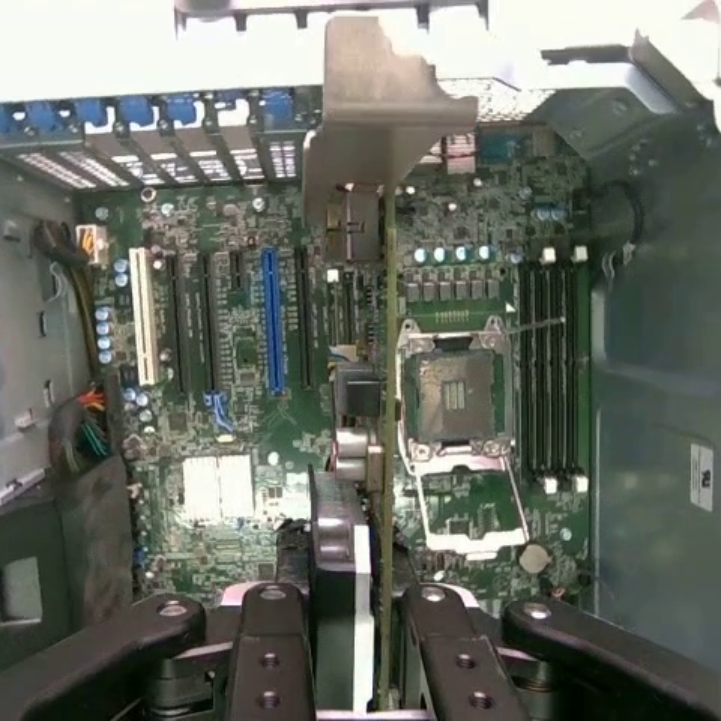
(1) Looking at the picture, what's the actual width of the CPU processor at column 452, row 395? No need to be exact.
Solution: Approximately 5 cm.
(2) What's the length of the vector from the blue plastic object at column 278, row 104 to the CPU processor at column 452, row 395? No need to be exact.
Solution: Approximately 22 cm.
